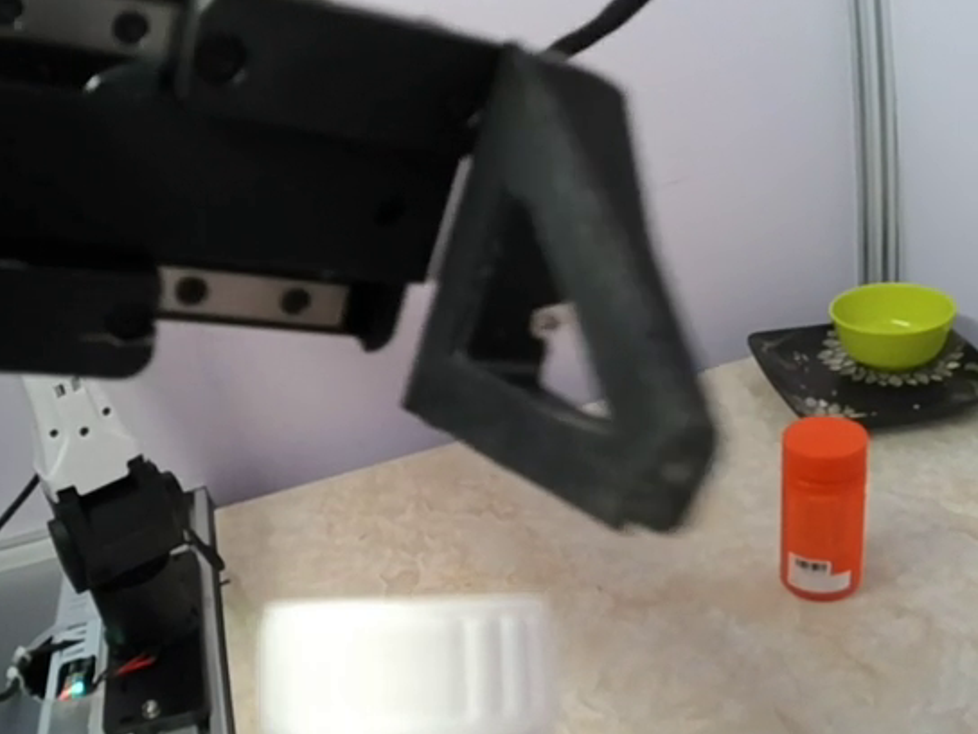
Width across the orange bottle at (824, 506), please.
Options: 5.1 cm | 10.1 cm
5.1 cm

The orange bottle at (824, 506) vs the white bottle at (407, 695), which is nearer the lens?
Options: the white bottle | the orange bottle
the white bottle

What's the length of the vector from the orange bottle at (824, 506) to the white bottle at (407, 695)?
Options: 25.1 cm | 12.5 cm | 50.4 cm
50.4 cm

